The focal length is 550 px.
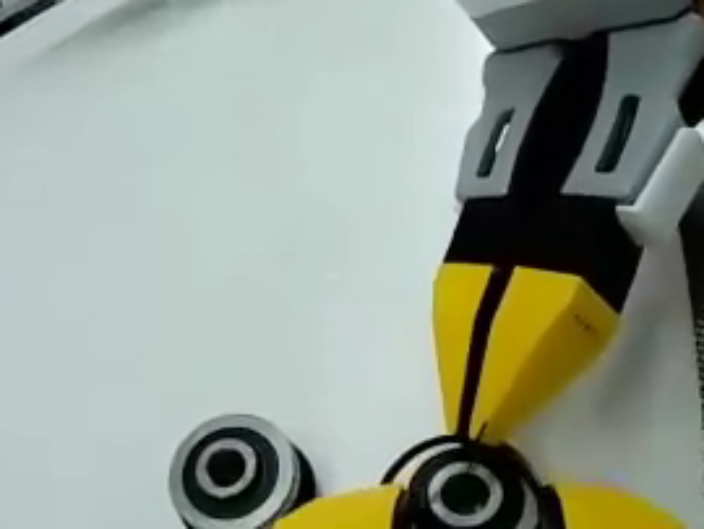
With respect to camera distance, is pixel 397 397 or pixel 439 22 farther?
pixel 439 22

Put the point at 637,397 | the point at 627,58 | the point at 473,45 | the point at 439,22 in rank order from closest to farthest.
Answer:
the point at 627,58 < the point at 637,397 < the point at 473,45 < the point at 439,22

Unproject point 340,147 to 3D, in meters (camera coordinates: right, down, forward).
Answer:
(-0.008, -0.067, 0.314)

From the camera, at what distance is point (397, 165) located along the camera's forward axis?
291mm

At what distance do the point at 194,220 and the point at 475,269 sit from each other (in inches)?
7.23

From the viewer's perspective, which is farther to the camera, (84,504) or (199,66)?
(199,66)

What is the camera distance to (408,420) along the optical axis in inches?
6.95

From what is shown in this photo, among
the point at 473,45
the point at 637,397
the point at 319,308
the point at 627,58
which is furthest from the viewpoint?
the point at 473,45

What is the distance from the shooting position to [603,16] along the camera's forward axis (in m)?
0.141

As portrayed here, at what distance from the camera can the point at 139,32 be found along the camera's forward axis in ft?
2.063

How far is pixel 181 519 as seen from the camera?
0.492ft

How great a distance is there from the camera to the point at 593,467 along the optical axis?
0.491ft

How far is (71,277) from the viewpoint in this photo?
0.882 ft

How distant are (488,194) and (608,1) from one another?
0.068m

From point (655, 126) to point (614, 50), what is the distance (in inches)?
1.36

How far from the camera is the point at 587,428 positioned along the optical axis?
0.160 metres

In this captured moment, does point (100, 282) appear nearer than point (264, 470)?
No

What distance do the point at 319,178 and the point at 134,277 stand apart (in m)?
0.111

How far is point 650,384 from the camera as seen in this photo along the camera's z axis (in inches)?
6.52

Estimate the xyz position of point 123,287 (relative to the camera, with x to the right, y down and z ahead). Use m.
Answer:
(-0.113, 0.012, 0.254)

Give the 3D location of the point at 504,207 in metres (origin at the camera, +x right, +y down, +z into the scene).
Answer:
(0.043, -0.016, 0.150)

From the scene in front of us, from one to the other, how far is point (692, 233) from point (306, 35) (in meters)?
0.388

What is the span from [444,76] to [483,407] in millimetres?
292
